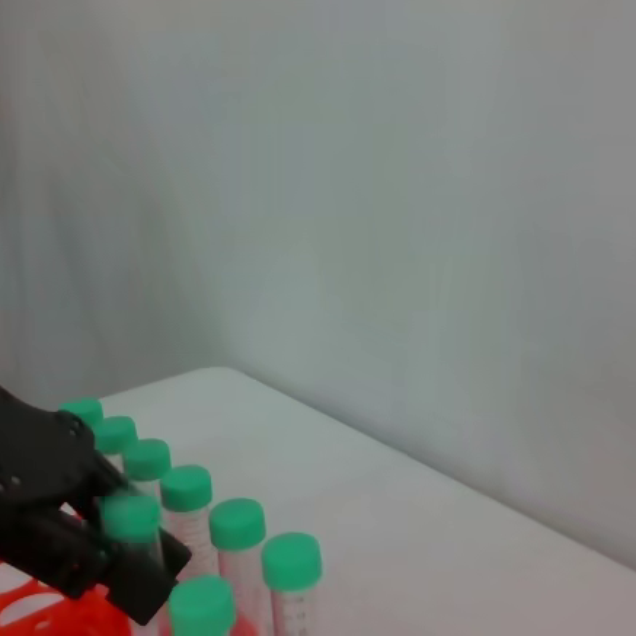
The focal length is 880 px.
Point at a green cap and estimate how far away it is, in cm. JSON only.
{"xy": [293, 569], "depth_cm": 28.2}
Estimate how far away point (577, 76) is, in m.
0.415
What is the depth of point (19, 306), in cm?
113.0
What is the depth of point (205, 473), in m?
0.357
